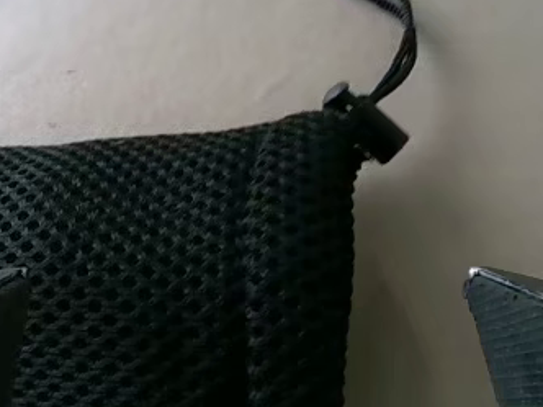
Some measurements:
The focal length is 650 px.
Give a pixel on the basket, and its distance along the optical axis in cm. not visible
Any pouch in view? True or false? true
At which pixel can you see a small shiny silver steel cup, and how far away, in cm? not in view
